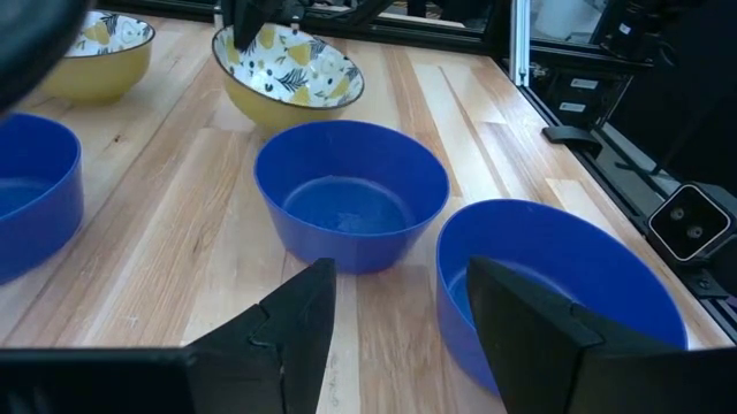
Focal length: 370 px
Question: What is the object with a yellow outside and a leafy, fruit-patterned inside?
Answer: It is a bowl.

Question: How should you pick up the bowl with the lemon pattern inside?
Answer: Grip it gently by the rim and keep it level so that it doesn't slip or chip.

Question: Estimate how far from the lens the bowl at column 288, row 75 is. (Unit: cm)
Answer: It's 34.7 cm away.

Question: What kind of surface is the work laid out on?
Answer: It is laid out on a light wooden tabletop made of joined strips.

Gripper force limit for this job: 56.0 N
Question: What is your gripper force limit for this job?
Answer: The gripper force limit is 56.0 N.

